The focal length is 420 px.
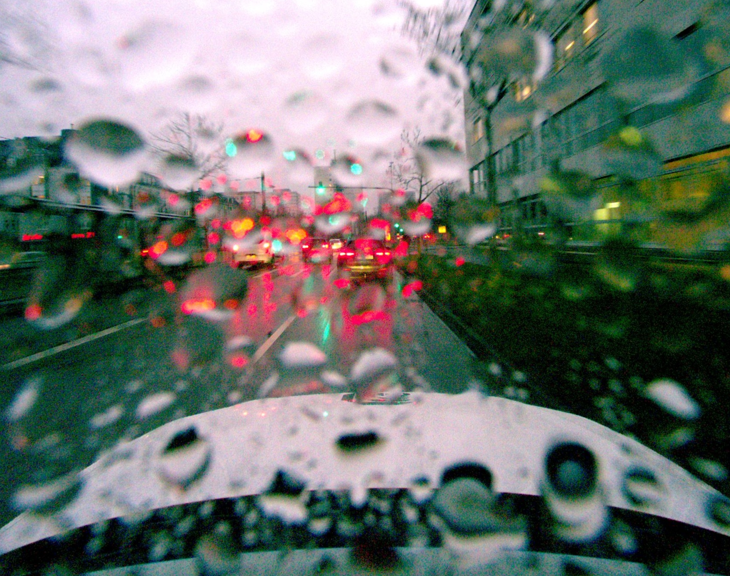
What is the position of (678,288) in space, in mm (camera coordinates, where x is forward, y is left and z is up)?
(7247, -5409, 8)

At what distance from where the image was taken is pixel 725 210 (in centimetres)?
1100

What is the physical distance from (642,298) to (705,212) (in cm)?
819

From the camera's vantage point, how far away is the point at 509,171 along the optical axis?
26.4m

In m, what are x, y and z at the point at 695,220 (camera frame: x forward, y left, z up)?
(12.09, -9.74, 1.98)

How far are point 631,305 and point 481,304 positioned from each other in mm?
2561

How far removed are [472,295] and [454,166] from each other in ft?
42.8

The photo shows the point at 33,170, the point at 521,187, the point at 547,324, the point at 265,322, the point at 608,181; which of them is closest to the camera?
the point at 547,324

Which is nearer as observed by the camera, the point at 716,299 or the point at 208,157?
the point at 716,299

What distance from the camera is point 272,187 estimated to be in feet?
117

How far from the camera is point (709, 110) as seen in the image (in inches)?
425

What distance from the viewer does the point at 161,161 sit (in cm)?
2144

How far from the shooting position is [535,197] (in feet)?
77.0

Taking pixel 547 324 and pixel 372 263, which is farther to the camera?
pixel 372 263

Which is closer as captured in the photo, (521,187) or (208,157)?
(208,157)

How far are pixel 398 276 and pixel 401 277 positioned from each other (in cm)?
15

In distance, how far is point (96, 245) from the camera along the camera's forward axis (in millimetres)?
13159

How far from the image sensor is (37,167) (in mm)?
60721

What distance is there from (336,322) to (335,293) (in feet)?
2.92

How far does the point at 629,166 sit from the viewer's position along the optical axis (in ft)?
46.9

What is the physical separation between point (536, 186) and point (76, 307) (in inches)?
830

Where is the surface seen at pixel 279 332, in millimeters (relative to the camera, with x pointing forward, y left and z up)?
(7155, 1431, -706)

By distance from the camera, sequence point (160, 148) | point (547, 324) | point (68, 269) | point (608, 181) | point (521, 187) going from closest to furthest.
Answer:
1. point (547, 324)
2. point (68, 269)
3. point (608, 181)
4. point (160, 148)
5. point (521, 187)
